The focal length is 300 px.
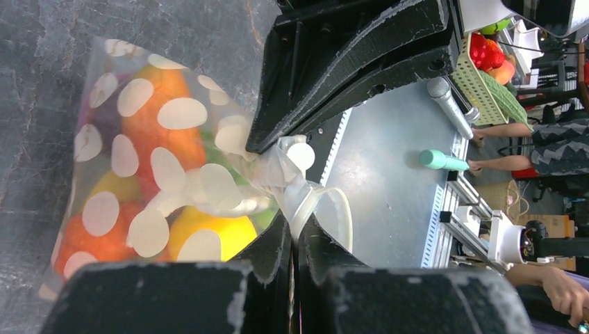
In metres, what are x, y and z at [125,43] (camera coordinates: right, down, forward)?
(-0.184, -0.131, 0.315)

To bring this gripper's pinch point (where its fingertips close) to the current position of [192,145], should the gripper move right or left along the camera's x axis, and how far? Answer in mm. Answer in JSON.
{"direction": "left", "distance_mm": 72}

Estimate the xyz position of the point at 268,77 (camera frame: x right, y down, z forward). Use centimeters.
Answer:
(-1.9, -5.5, 18.2)

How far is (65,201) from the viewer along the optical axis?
0.281 meters

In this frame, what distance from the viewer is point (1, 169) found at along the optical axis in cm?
25.5

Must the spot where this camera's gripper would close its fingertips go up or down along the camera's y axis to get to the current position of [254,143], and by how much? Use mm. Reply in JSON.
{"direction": "up", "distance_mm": 33}

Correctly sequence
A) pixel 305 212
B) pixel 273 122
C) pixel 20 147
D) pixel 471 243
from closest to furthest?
pixel 305 212 < pixel 273 122 < pixel 20 147 < pixel 471 243

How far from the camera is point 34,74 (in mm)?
272

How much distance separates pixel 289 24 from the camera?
0.579 ft

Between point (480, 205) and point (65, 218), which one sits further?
point (480, 205)

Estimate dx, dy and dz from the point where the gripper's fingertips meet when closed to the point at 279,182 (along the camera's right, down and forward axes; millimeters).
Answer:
(-8, -11, 1)

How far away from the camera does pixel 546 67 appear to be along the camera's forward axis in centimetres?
268.0

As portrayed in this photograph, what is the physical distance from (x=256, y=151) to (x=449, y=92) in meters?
0.696

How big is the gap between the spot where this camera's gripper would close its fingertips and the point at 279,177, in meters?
0.016

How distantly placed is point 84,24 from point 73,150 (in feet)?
0.419

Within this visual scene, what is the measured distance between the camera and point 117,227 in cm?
22.2

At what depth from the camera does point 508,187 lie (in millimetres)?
2259

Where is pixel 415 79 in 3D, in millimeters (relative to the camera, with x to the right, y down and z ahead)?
(65, -49, 167)

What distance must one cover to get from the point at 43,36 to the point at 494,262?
2.963ft

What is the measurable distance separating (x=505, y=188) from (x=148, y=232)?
2.653 metres

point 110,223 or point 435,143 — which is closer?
point 110,223

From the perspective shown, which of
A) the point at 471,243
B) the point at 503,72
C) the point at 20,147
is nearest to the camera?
the point at 20,147

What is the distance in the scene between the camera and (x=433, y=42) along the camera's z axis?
14.9 cm

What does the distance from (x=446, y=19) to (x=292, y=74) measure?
0.081 m

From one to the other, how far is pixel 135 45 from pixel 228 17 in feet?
0.438

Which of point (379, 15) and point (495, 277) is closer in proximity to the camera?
point (495, 277)

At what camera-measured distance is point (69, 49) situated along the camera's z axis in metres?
0.290
